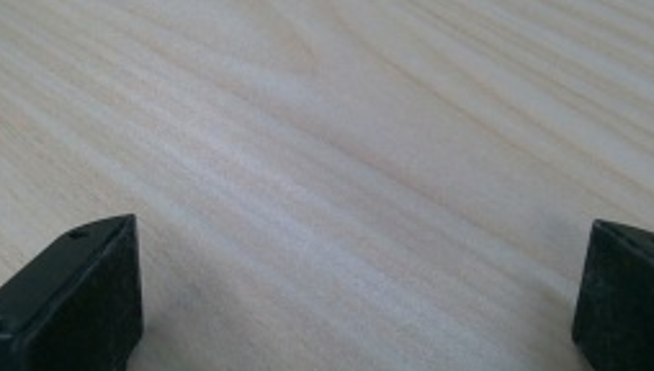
sensor-to-spot at pixel [629, 117] distance - 0.132 meters
dist the spot at pixel [269, 300] to the spot at pixel [629, 117] - 0.093 meters
the spot at pixel [312, 140] distance from viewpoint - 0.126 meters
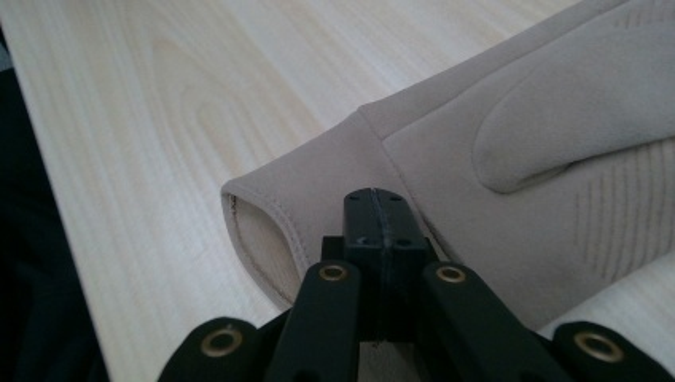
sensor-to-spot at pixel [202, 16] distance - 0.171 meters
dist the spot at pixel [212, 94] to the spot at pixel [142, 199] - 0.053 meters
the spot at pixel [655, 253] distance from viewpoint - 0.083 meters
